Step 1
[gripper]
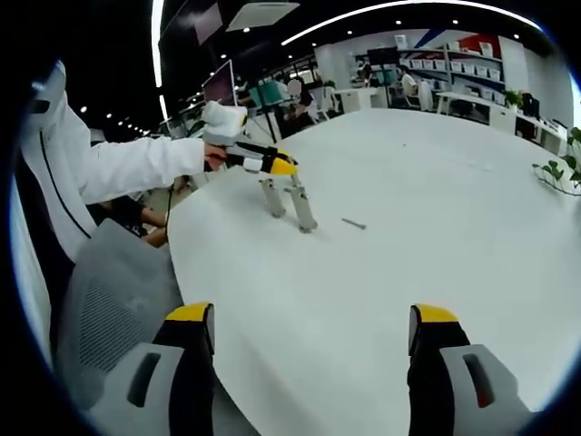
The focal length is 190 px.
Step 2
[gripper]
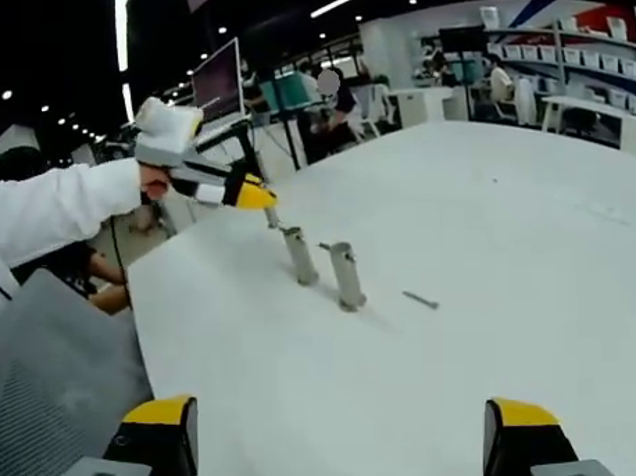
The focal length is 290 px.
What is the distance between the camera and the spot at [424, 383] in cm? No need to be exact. 19 cm
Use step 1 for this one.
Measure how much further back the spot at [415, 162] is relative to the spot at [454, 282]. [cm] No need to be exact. 20 cm
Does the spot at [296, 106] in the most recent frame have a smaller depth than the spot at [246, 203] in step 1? No
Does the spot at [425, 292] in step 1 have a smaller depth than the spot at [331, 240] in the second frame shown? Yes
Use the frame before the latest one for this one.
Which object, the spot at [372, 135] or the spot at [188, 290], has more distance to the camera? The spot at [372, 135]
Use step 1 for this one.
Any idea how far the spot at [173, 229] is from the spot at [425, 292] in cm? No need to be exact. 52 cm
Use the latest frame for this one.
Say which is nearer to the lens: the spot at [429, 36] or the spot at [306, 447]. The spot at [306, 447]
